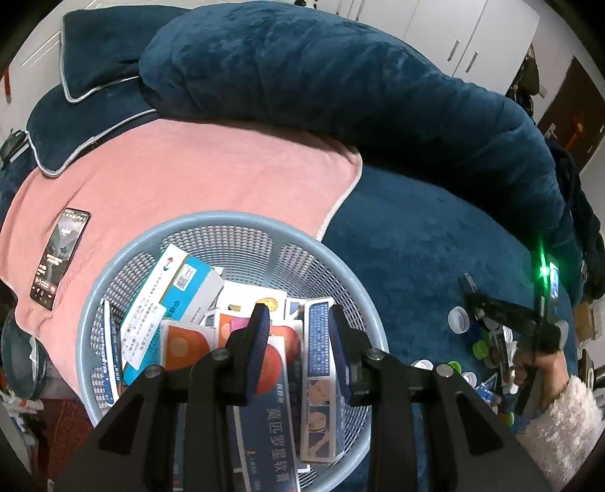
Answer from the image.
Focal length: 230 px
How far does the camera sit from point <380, 194> (millimetres)? No need to be exact. Answer in JSON.
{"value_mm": 411}
How far does the camera sit from point <165, 113> (millimetres)? No need to be exact. Answer in JSON.
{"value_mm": 397}
How far does the camera sit from point <312, 272> (millimetres)? No need to be exact. Answer in JSON.
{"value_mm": 211}
How far does the camera sit from point <459, 142> (millimetres)? No need to be exact. Answer in JSON.
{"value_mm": 348}
How far does the camera sit from point <307, 99> (millimetres)? No need to be exact. Answer in JSON.
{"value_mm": 354}
How far does the camera sit from point <141, 405> (millimetres)? No need to be exact. Answer in JSON.
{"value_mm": 48}
How far does point <312, 272> sit from point <459, 142> (millimetres)? No need to be exact. Answer in JSON.
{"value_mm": 410}
